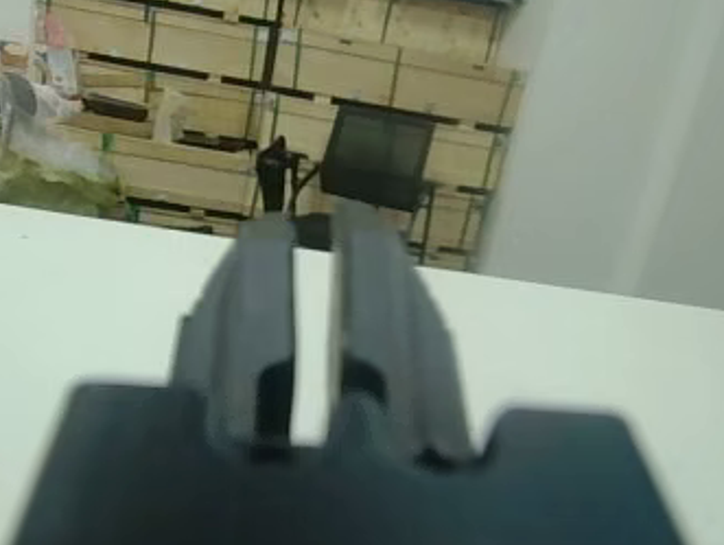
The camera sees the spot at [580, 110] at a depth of 2.66 m.
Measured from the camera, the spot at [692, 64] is 2.61 m away.
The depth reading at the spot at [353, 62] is 2.82 m.
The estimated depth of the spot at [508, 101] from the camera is 2.86 m.
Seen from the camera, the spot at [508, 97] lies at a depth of 2.86 m.
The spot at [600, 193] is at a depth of 2.73 m.
